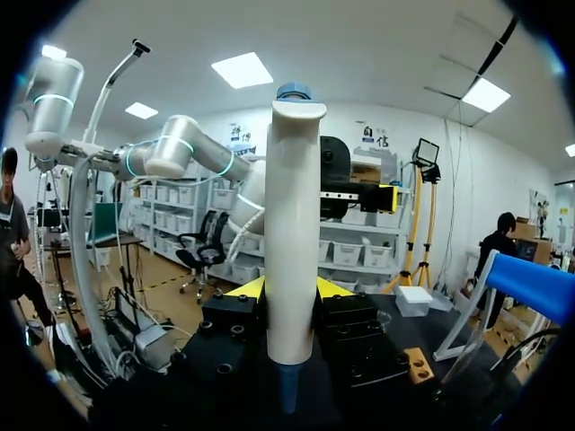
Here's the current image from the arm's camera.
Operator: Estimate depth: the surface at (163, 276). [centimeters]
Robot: About 197.9 cm from the camera.
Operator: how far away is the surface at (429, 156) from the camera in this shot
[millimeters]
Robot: Estimated at 1419 mm.
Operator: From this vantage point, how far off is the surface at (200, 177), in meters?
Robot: 2.289 m or so.
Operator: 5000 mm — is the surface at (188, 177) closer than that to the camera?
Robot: Yes.
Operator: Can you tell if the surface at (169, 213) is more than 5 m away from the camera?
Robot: No.
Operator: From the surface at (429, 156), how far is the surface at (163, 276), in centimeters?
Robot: 337.3 cm
